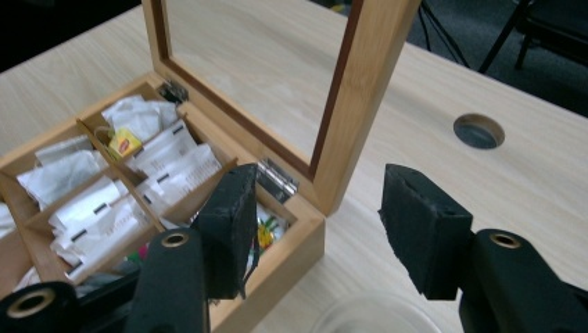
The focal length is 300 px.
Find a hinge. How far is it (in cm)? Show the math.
Pixel: (278, 183)
Opposite edges: (266, 189), (282, 171)
Size in pixels = √((282 − 266)² + (189 − 171)²) = 24 px
Physical size ≈ 1.8 cm
Distance = focal length × physical size ÷ size in pixels = 300 × 1.8 ÷ 24 = 22.5 cm
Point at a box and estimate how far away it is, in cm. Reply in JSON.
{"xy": [303, 183], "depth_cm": 19.9}
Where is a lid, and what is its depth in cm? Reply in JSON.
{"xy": [250, 52], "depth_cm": 42.0}
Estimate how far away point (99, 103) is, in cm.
27.3
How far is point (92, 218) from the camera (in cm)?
22.0
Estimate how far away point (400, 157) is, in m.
0.305
